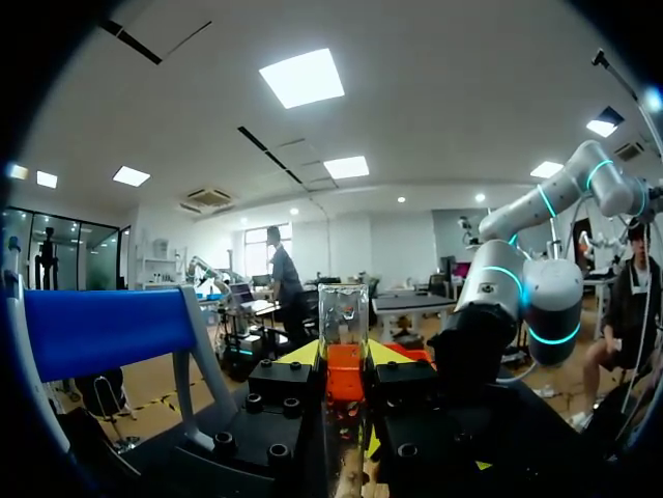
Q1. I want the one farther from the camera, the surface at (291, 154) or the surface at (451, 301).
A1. surface at (291, 154)

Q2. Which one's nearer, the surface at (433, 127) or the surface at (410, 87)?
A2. surface at (410, 87)

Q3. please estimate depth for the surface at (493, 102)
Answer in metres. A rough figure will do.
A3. 1.4

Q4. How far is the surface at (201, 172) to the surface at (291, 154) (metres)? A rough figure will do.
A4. 1.4

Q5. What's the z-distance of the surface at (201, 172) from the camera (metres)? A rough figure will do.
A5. 2.6

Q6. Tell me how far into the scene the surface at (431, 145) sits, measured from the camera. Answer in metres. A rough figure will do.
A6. 2.5

